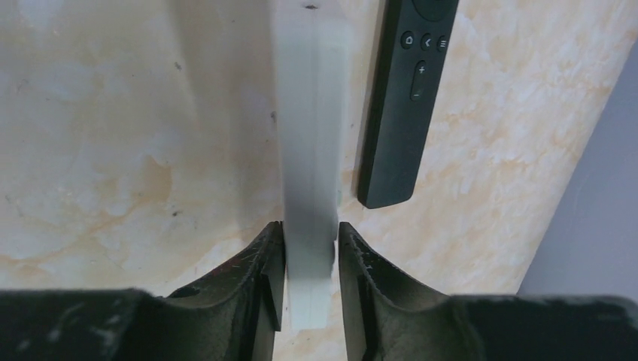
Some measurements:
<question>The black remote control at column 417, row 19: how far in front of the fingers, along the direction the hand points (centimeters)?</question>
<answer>7.5</answer>
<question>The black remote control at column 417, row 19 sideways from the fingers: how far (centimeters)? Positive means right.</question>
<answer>5.0</answer>
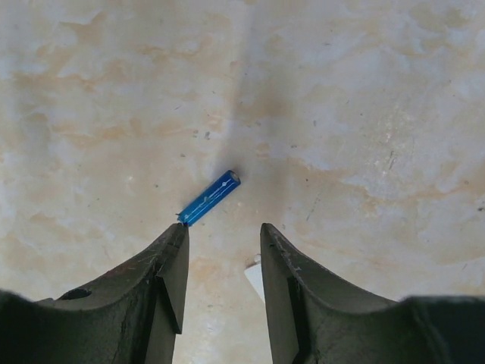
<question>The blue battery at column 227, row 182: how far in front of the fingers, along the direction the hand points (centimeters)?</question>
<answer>3.8</answer>
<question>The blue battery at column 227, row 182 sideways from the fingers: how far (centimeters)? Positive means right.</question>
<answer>0.2</answer>
